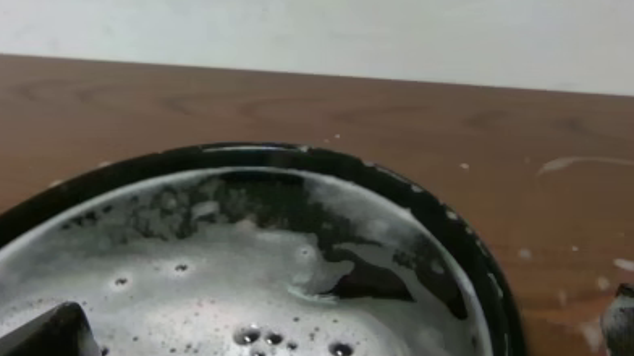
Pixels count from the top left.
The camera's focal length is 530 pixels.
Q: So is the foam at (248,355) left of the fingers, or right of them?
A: left
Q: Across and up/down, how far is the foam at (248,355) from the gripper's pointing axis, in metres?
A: left: 0.048 metres and down: 0.151 metres
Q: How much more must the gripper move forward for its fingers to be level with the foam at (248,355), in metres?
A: 0.140 metres
